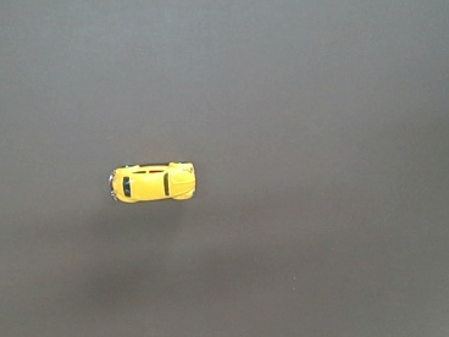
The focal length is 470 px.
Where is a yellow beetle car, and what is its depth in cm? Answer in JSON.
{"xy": [134, 183], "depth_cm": 59.0}
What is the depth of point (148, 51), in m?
0.587
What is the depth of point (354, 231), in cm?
64.4
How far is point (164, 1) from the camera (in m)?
0.575
